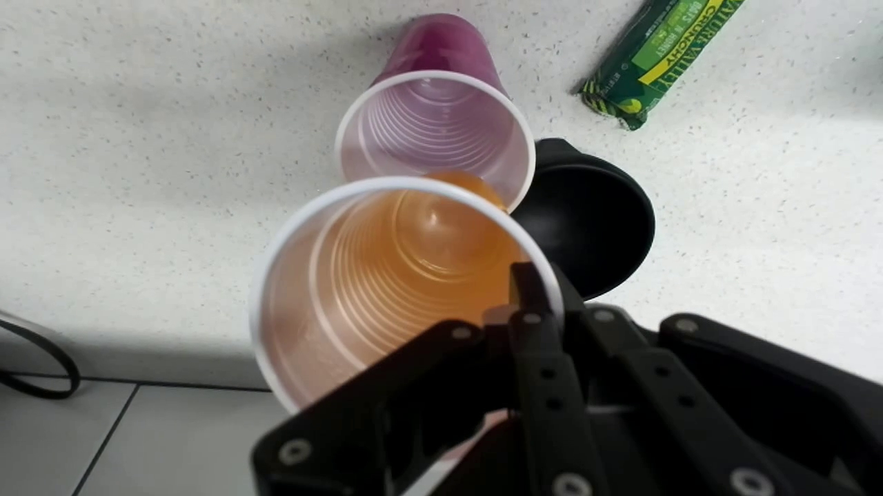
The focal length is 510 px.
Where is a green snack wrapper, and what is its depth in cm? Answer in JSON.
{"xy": [676, 25], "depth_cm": 28.3}
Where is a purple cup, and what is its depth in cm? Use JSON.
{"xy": [433, 121], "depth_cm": 26.8}
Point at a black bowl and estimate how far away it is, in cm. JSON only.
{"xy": [583, 212], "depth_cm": 35.3}
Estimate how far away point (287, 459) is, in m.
0.084
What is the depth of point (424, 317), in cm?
21.7
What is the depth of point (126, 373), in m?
0.562
